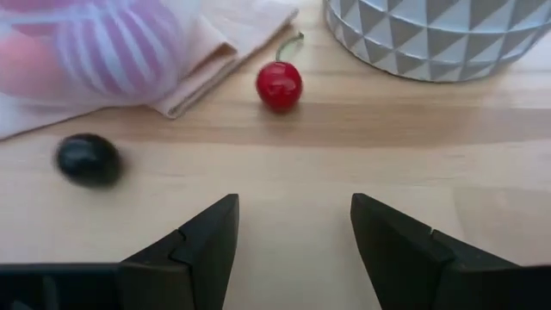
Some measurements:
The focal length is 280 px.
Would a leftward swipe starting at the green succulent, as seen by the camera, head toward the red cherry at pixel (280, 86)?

yes

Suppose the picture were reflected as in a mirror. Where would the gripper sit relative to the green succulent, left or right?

right

